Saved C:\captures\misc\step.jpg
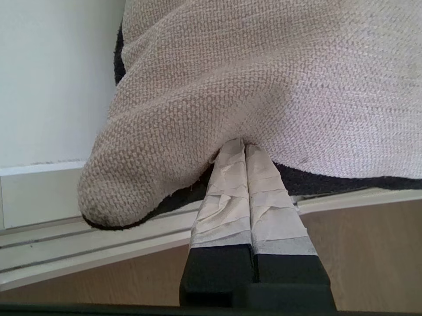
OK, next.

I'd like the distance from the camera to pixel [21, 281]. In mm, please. about 522 mm
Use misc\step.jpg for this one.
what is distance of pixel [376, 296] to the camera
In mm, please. about 1012 mm
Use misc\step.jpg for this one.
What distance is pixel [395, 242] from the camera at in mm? about 1136 mm
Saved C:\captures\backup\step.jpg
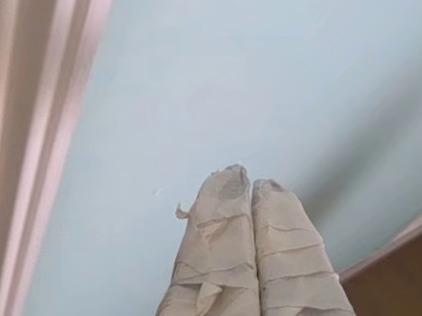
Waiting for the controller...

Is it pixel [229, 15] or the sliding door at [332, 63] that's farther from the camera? the sliding door at [332, 63]
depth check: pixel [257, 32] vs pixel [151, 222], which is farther pixel [151, 222]
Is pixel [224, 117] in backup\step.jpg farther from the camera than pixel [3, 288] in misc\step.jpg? no
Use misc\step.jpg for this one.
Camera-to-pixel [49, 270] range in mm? about 546 mm
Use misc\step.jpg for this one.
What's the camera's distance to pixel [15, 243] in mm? about 531 mm
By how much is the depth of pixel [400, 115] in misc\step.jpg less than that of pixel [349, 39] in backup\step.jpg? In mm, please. 179 mm
